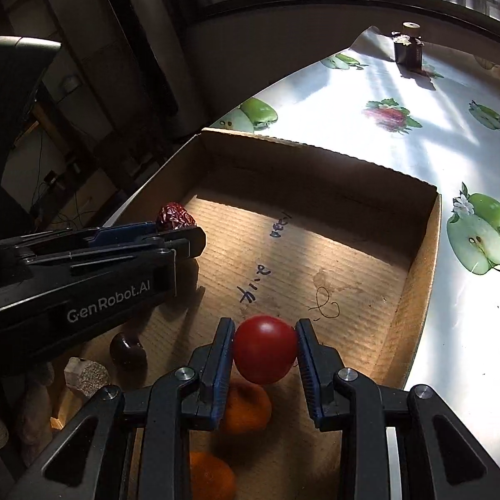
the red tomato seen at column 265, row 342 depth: 0.099 m
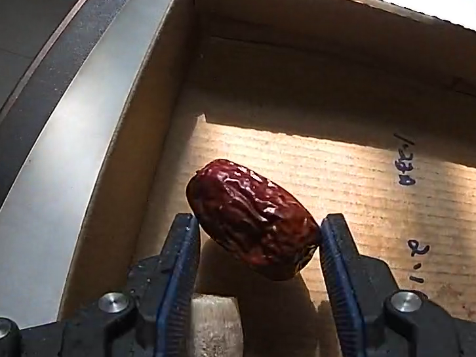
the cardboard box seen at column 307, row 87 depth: 0.171 m
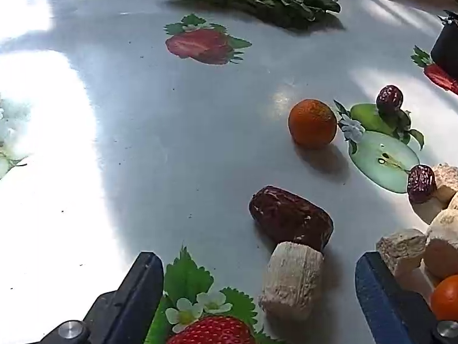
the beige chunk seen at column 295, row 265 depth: 0.148 m
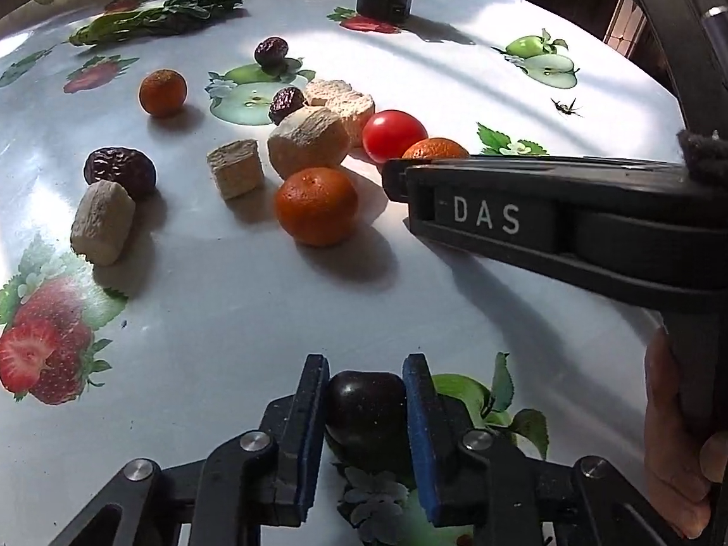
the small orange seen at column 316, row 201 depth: 0.145 m
